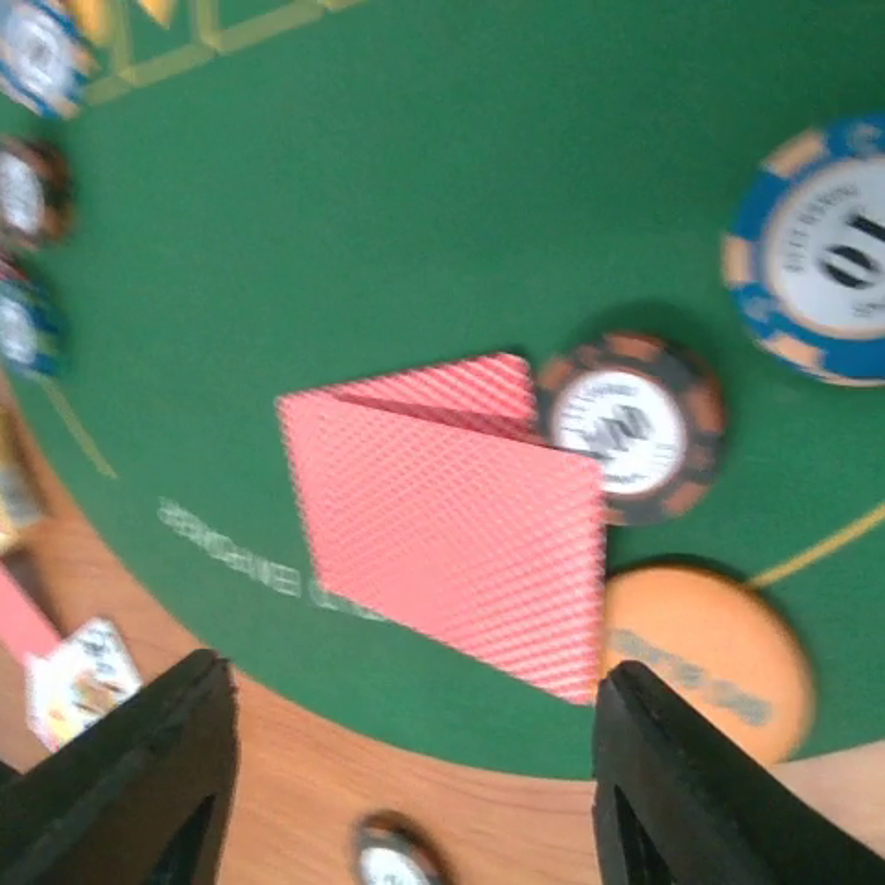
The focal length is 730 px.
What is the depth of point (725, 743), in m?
0.069
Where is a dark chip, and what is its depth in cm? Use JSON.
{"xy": [631, 421], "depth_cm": 14.6}
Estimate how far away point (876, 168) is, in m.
0.111
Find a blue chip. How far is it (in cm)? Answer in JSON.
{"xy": [865, 249], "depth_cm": 11.4}
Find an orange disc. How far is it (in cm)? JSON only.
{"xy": [705, 664], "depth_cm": 15.3}
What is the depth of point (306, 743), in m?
0.260
